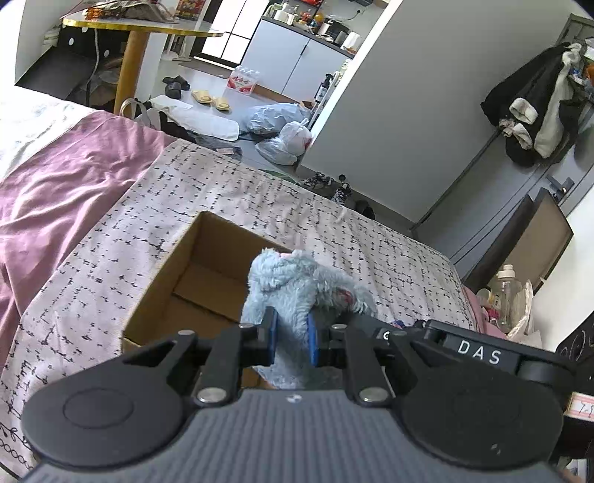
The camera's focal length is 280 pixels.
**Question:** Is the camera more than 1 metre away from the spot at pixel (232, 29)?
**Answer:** Yes.

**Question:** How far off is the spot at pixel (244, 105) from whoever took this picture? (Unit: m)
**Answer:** 1.95 metres.

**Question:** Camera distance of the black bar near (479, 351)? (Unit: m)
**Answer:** 0.09 metres.

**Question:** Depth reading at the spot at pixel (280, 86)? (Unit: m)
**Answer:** 2.24 metres.

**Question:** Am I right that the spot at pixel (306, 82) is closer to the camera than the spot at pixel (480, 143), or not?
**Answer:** No.

